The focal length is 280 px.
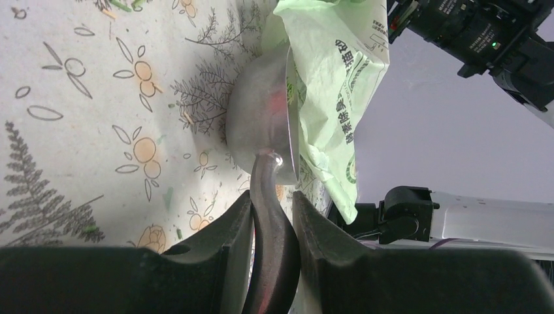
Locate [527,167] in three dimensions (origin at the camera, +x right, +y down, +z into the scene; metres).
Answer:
(0.570, 0.016, 0.634)

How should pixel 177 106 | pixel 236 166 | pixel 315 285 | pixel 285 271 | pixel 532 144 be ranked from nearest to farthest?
1. pixel 315 285
2. pixel 285 271
3. pixel 177 106
4. pixel 236 166
5. pixel 532 144

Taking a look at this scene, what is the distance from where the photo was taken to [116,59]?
0.378 feet

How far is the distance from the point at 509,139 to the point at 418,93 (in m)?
0.224

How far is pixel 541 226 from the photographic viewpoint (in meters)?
0.369

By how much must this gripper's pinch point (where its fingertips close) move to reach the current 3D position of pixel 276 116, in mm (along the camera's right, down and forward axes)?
(1, -42, 1)

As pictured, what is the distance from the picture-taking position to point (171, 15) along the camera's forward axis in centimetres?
14.7

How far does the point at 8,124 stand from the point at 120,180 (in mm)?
41

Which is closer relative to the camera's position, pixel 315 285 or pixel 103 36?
pixel 315 285

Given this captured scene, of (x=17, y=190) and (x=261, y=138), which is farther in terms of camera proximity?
(x=261, y=138)

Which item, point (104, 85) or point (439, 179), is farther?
point (439, 179)

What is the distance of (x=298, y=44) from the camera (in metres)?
0.195

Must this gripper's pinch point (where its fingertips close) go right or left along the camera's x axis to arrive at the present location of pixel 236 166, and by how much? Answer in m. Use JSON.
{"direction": "left", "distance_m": 0.028}

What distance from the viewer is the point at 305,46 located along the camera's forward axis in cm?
19.7

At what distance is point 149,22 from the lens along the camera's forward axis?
5.25 inches

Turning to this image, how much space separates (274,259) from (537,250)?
44.9cm

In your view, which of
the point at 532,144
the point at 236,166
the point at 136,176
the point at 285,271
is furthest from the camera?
the point at 532,144

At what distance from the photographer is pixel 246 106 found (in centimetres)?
15.8

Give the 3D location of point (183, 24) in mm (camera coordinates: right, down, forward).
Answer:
(-53, -76, 156)

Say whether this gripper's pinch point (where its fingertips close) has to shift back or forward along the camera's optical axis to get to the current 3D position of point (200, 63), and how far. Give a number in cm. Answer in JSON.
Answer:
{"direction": "forward", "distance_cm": 1.9}

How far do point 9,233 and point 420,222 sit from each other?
44.5 cm

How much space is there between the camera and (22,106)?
0.085 m

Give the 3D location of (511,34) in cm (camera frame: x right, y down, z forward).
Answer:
(26.7, -14.3, 31.8)

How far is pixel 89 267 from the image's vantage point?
0.032 m

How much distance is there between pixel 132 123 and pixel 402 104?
67.7cm

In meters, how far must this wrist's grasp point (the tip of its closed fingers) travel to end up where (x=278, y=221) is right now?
0.035

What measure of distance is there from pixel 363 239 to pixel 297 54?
1.127 ft
